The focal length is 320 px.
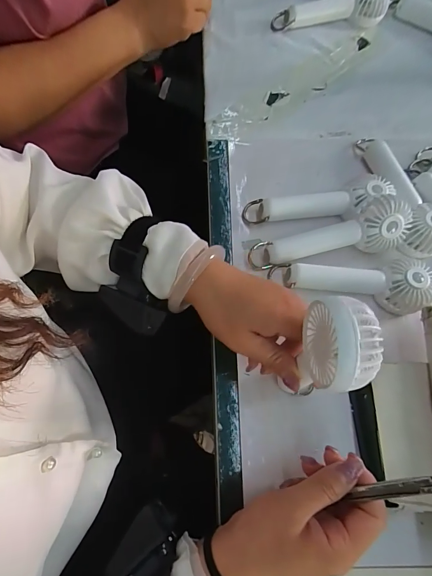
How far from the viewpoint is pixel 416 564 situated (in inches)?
10.50

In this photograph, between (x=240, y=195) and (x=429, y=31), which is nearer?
(x=240, y=195)

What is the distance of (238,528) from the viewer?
217 millimetres

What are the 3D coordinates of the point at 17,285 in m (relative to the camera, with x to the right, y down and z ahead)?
(-0.122, 0.000, 0.190)

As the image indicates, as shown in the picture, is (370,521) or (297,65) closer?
(370,521)

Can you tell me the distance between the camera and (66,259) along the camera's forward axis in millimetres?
292

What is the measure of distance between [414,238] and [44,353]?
0.380 meters

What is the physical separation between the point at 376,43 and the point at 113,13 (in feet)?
1.179

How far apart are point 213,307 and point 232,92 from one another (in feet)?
1.070

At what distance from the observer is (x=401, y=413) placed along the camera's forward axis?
0.287m

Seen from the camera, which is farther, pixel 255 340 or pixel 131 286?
pixel 131 286

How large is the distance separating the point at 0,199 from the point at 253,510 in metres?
0.311

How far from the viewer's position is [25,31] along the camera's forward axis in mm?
354

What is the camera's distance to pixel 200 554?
221 millimetres

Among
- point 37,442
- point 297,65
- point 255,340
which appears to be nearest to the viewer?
point 37,442

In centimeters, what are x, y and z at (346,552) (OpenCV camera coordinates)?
(8.6, 17.6, 20.2)

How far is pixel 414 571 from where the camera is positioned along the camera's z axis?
0.264m

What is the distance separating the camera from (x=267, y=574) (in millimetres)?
202

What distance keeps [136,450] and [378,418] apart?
1.209 ft

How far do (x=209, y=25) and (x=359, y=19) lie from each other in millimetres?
213

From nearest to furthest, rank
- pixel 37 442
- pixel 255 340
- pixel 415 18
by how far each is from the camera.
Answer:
pixel 37 442
pixel 255 340
pixel 415 18

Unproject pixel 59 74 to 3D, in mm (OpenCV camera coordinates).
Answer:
(-173, -228, 370)

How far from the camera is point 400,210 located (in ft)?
1.152
